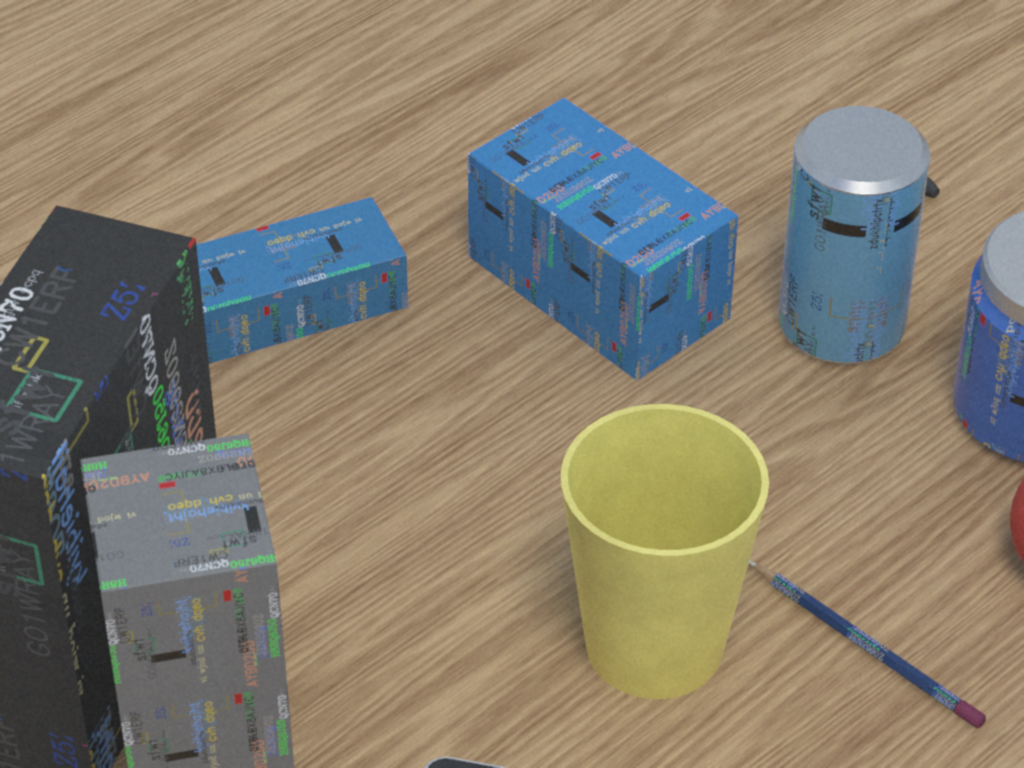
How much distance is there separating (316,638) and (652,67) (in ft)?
1.504

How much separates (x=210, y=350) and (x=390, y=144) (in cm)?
19.5

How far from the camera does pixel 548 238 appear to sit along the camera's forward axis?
4.620 feet

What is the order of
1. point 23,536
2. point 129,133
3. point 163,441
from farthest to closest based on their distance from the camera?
point 129,133 > point 163,441 > point 23,536

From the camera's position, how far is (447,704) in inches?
49.76

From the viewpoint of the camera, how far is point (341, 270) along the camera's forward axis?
1.415 m

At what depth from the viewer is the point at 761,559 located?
132.7 centimetres

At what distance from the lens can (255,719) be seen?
1.116m

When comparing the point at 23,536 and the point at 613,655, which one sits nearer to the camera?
the point at 23,536

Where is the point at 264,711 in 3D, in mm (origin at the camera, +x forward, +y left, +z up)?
(1114, 99, -131)

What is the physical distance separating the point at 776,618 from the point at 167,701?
331 millimetres

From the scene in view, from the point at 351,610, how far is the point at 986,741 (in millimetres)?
298

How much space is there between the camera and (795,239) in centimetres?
138.2

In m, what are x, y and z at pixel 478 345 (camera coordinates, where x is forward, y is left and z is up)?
(1.430, 0.017, 0.020)

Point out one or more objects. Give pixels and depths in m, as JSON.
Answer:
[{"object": "pencil", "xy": [874, 647], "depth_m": 1.279}, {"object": "cup", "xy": [661, 504], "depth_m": 1.273}]

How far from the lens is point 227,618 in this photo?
42.11 inches

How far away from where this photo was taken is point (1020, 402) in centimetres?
133.9

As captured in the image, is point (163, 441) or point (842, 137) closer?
point (163, 441)
